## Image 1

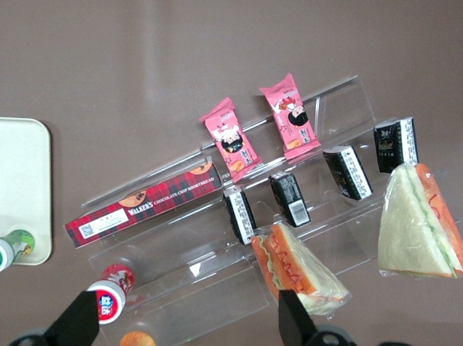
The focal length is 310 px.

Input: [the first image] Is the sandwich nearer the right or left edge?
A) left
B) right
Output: B
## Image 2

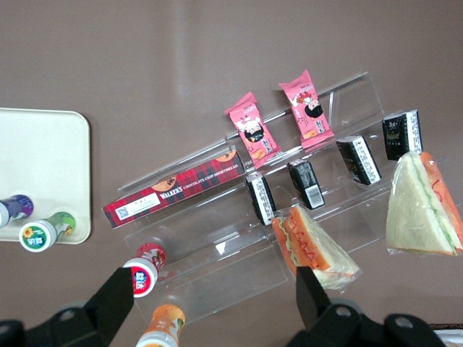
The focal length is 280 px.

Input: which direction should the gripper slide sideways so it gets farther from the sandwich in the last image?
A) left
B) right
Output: A
